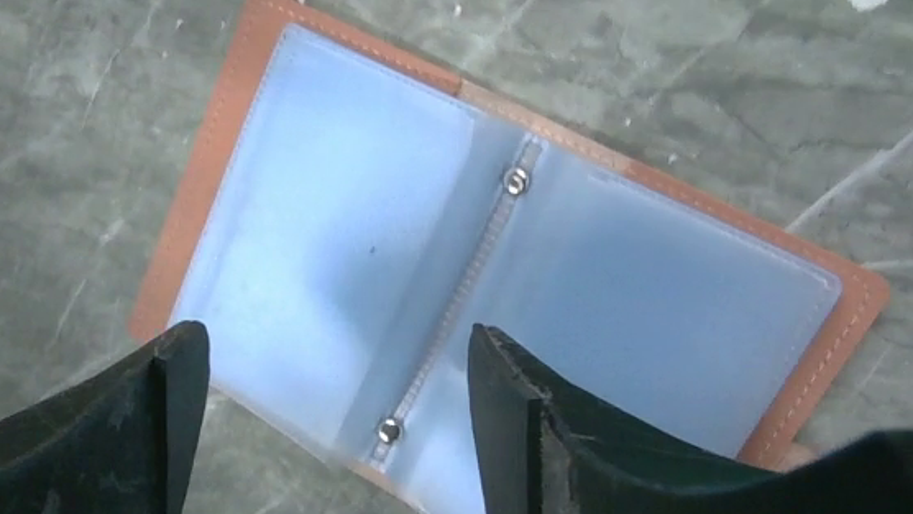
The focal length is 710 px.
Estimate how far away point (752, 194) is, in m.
0.156
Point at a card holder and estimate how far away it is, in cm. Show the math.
Pixel: (362, 229)
Endpoints: (180, 184), (771, 464)
Apparent span = sqrt((771 - 180)**2 + (464 - 184)**2) = 654 px
Actual span ~ 16.3 cm
Distance from the camera = focal length * actual span / apparent span = 710 * 16.3 / 654 = 17.7 cm
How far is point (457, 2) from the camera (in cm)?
17.0
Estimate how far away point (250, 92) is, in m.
0.182
